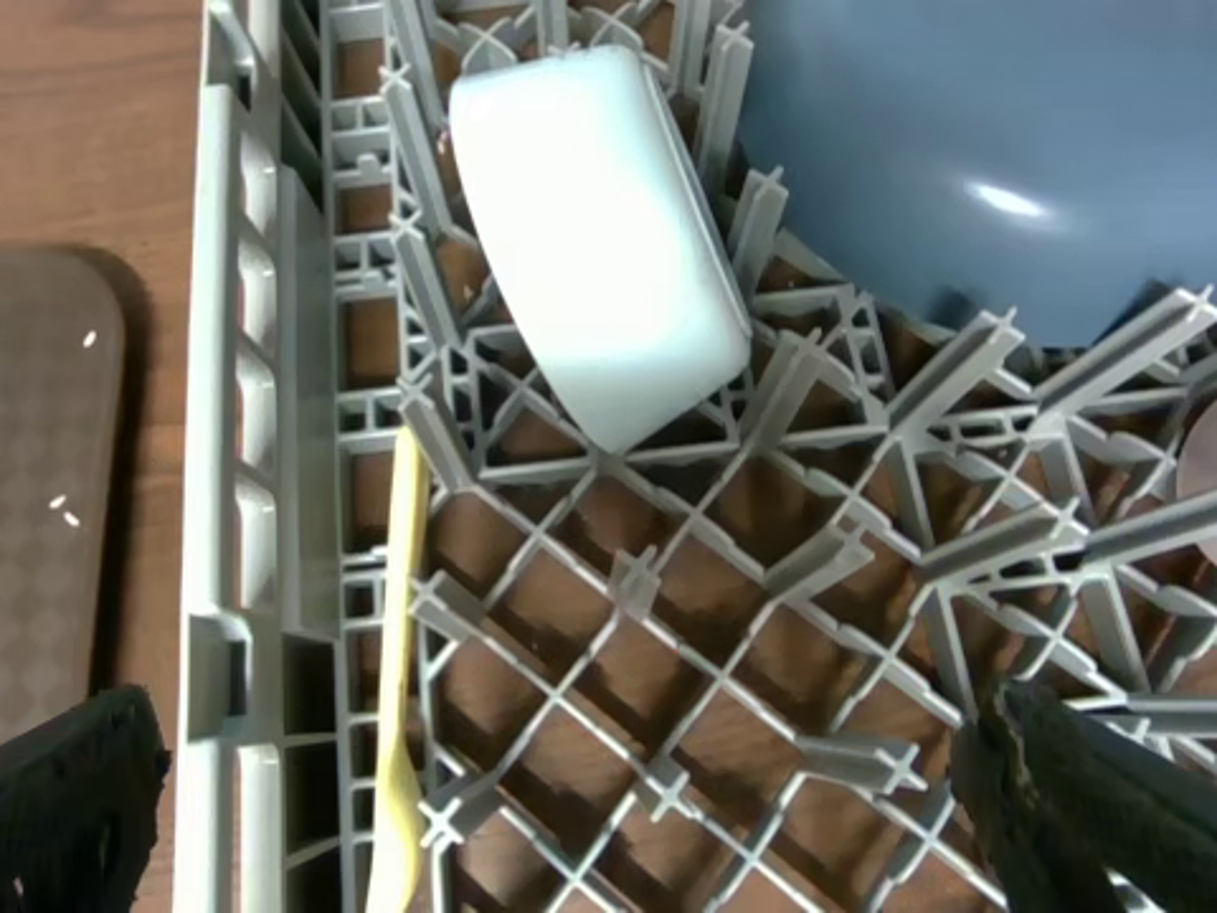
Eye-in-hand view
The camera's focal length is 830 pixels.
[request] The white bowl — how long is it? Tell me briefly.
[reply] I'd guess 10.0 centimeters.
[request] width of the white bowl? Tell me briefly.
[reply] Probably around 5.5 centimeters.
[request] From where this photo was taken, how far away is the white bowl? Tell me briefly.
[reply] 19.5 centimeters or so.
[request] How far from the camera would you say the yellow spoon is? Tell me briefly.
[reply] Approximately 25.7 centimeters.
